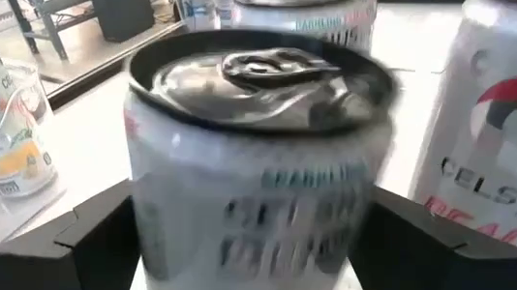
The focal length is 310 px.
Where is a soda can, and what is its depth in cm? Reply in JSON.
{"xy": [258, 164], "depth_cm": 5.6}
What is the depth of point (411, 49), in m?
0.419
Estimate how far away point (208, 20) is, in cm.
55.0
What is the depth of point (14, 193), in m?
0.275
